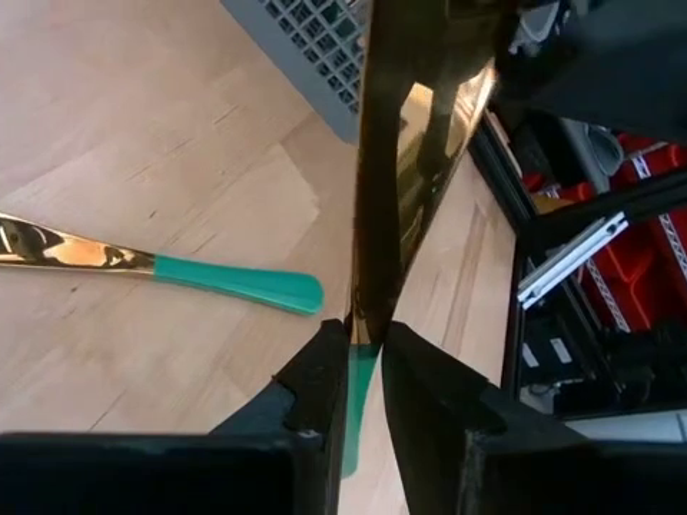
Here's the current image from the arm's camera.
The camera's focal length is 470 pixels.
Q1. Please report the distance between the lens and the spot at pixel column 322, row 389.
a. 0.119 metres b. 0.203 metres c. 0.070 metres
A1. c.

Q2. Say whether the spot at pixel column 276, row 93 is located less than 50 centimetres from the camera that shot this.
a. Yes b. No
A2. a.

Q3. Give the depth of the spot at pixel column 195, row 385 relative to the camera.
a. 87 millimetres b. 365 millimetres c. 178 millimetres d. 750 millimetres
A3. c.

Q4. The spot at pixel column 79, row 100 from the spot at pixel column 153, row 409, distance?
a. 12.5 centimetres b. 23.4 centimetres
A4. a.

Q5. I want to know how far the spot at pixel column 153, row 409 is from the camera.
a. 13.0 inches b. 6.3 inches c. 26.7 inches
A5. b.

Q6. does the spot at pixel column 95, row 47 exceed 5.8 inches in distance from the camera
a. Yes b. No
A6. a.

